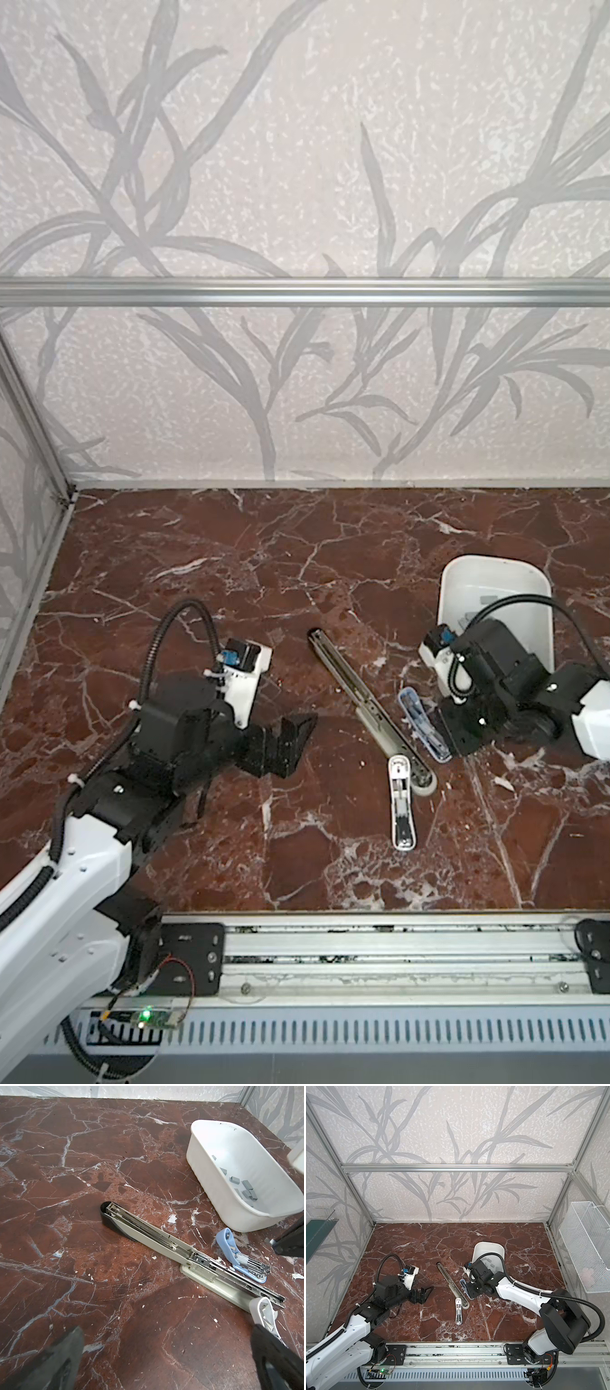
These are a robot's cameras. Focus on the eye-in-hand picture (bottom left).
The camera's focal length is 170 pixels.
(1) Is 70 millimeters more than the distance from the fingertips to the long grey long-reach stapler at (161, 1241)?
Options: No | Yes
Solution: No
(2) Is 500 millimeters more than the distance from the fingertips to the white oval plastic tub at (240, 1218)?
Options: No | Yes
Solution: Yes
